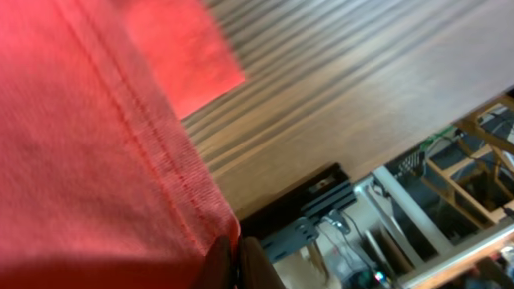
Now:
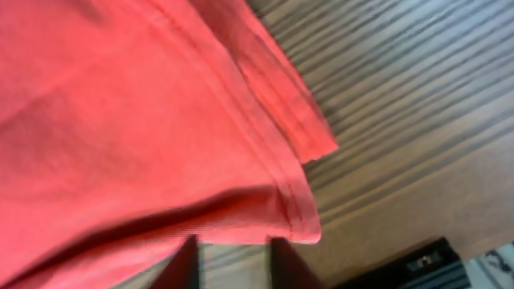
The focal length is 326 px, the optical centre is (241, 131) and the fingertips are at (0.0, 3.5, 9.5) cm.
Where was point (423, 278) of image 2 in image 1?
[321, 197]
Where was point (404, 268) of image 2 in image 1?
[306, 191]
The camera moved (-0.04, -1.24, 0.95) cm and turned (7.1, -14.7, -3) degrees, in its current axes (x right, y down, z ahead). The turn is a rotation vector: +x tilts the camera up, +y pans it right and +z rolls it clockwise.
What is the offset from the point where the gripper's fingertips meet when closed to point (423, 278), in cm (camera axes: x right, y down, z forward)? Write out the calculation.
In image 1: (321, 197)
Lens distortion: small
Corrected for the turn = (321, 197) rotated by (-7.1, 14.7, 3) degrees = (418, 257)
Shift in y = 257 - 278 = -21 px
Pixels from centre = 257 - 131 = 126 px
Depth = (focal length * move down - pixels from centre * move ahead) / shift = (326 * (-1.24) - 126 * 0.95) / (-21) = (-404.24 - 119.7) / (-21) = -523.94 / (-21) = 24.9 cm
Right of the camera ~ 14.0 cm
Down from the camera ~ 11.5 cm
From the fingertips = (right, down, depth) - fingertips = (14.0, 11.5, 24.9) - (0.0, 3.5, 9.5) = (14.0, 8.0, 15.4) cm
Between the fingers? no
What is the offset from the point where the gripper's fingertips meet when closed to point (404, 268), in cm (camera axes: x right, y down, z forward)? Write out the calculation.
In image 1: (306, 191)
Lens distortion: small, but the parallax is too slight for a reliable depth
Depth by eye ~ 25.1 cm
Right of the camera ~ 12.7 cm
Down from the camera ~ 10.7 cm
From the fingertips = (right, down, depth) - fingertips = (12.7, 10.7, 25.1) - (0.0, 3.5, 9.5) = (12.7, 7.2, 15.6) cm
Between the fingers? no
